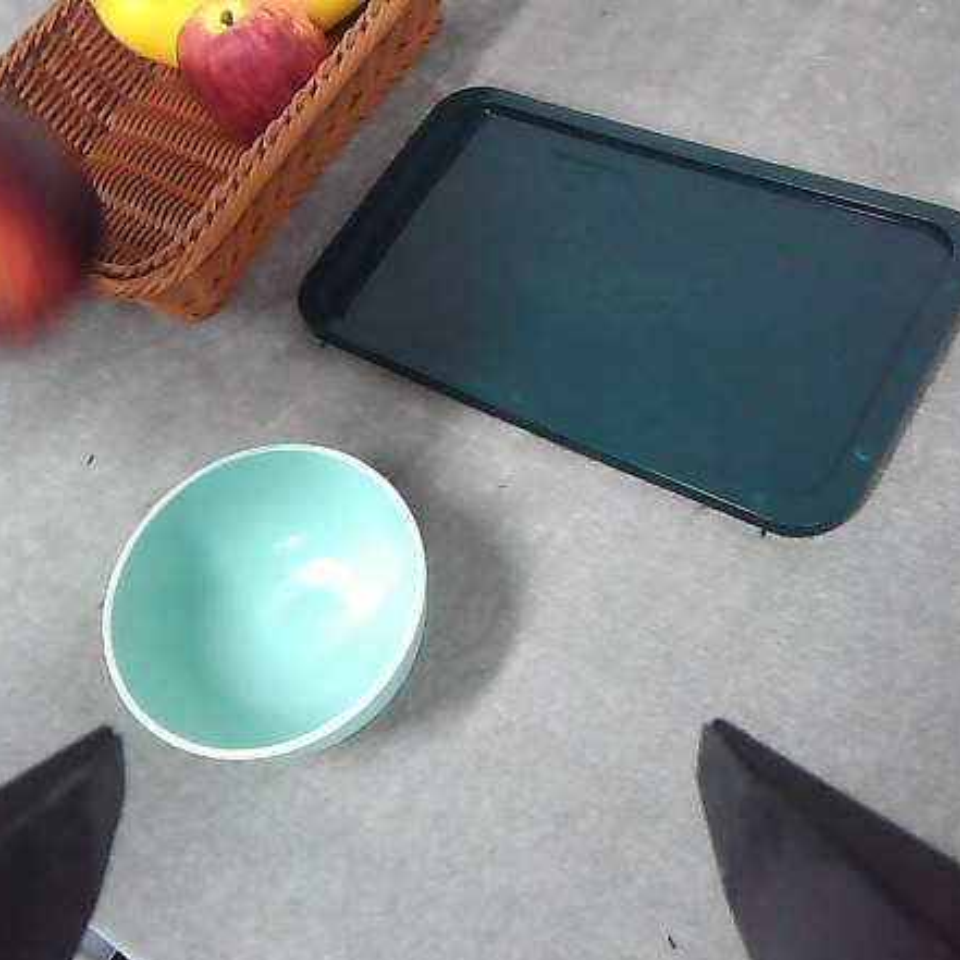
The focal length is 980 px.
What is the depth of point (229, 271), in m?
0.479
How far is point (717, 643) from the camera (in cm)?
35.9
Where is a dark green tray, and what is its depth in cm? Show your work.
Position in the image: (645, 294)
Edges: (384, 171), (922, 396)
Size in pixels = sqrt((922 - 384)**2 + (396 - 171)**2) = 583 px
True size ~ 27.4 cm
Depth = focal length * true size / size in pixels = 980 * 27.4 / 583 = 46.1 cm
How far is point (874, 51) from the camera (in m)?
0.468
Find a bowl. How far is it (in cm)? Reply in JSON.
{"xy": [268, 599], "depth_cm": 40.8}
